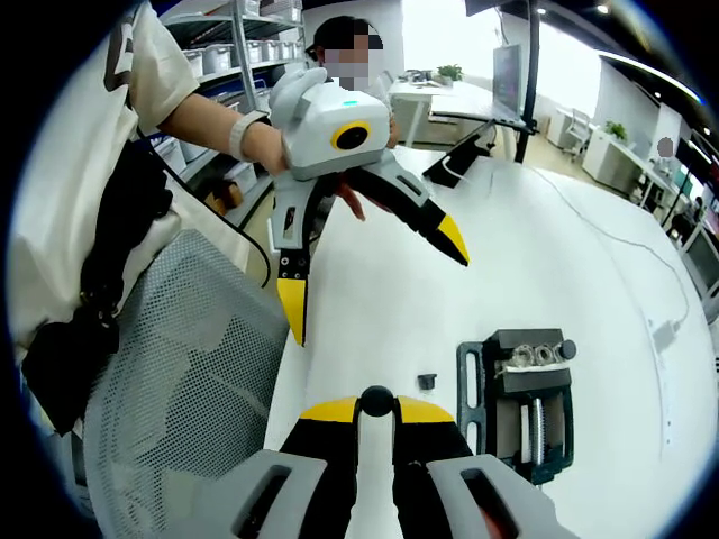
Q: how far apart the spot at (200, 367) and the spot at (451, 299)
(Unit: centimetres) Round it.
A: around 28 cm
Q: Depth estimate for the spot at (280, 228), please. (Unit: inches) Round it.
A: around 6 in
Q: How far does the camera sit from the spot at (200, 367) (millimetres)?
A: around 171 mm
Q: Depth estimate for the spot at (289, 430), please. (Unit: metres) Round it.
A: around 0.19 m
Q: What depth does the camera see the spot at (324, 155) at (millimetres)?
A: around 141 mm
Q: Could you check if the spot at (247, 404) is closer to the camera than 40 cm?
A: yes
